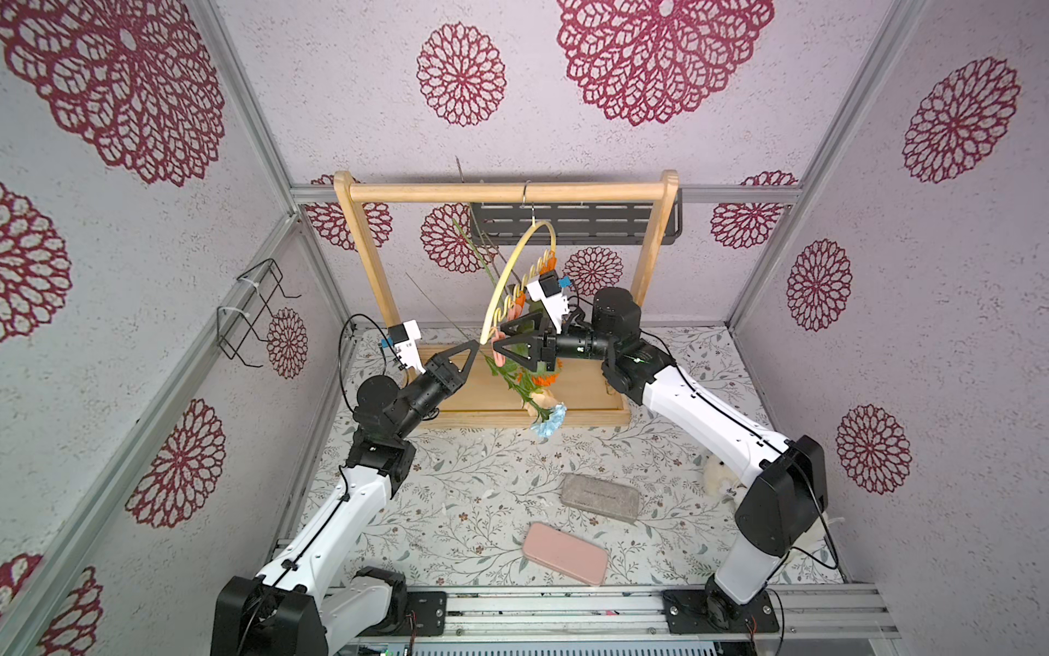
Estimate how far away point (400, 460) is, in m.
0.593
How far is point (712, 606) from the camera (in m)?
0.672
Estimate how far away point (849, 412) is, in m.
0.851
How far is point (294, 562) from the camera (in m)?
0.437
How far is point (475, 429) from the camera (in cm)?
100.6
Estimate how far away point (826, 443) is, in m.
0.915
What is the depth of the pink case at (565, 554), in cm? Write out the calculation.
Opposite edges: (522, 537), (608, 570)
True span ≈ 17.8 cm
Span in pixels = √((608 - 522)² + (570 - 537)²) = 92 px
Focal length ≈ 410 px
Distance = focal length · true span / span in pixels = 410 · 17.8 / 92 = 79.3 cm
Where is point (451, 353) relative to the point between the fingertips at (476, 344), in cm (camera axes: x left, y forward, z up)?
3.9, -2.9, -1.6
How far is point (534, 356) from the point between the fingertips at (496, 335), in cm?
8.3
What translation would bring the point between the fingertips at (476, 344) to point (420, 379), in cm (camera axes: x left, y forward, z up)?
8.2, -5.7, -5.8
